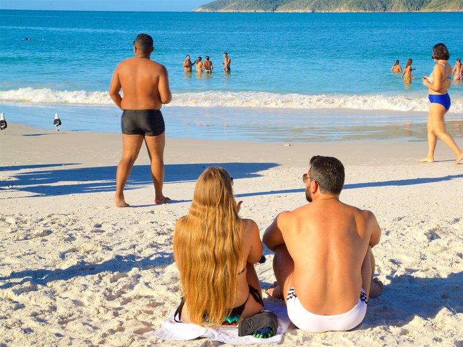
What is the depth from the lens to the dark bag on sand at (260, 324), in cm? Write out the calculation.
Opposite edges: (238, 325), (278, 325)
Real size parallel to the image plane ≈ 21.8 cm
Apparent size = 278 - 238 = 40 px
Focal length ≈ 600 px
Distance = focal length · real size / apparent size = 600 · 21.8 / 40 = 327.0 cm
